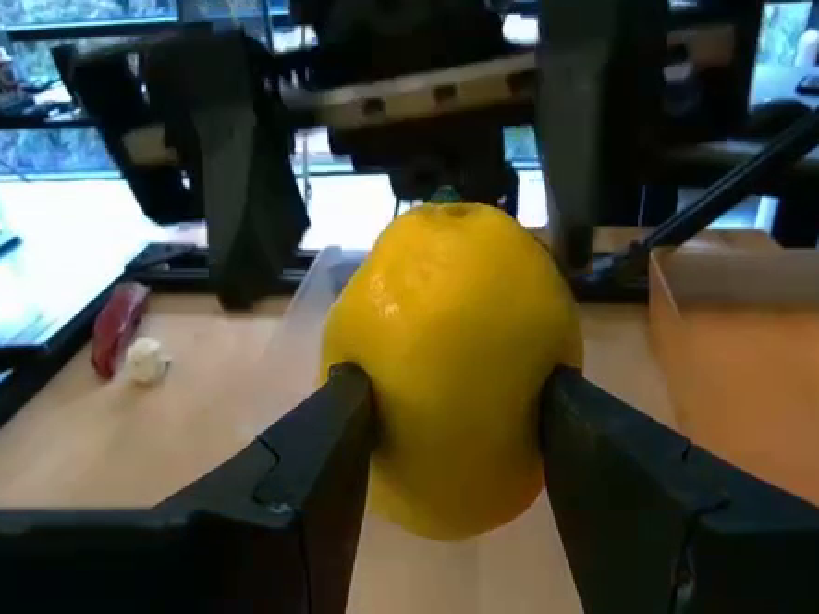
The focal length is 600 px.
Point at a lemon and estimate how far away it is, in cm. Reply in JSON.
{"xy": [452, 319], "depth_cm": 9.2}
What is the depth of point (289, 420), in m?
0.079
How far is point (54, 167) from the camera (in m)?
3.449
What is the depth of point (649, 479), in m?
0.066
